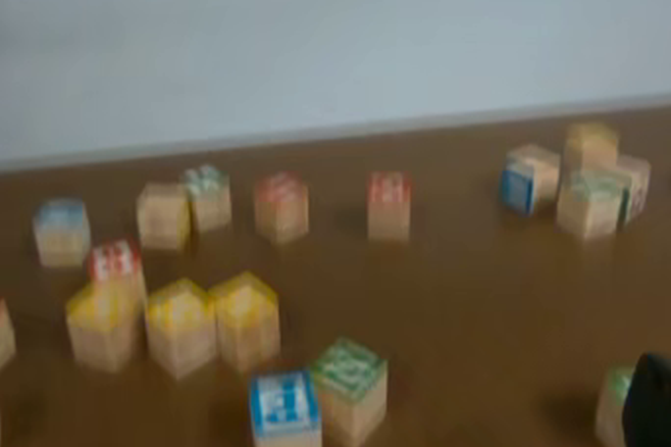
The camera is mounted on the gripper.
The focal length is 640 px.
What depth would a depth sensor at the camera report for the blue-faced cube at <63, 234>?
0.46 meters
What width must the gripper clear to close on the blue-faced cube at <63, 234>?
0.04 meters
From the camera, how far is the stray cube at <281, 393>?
0.30 meters
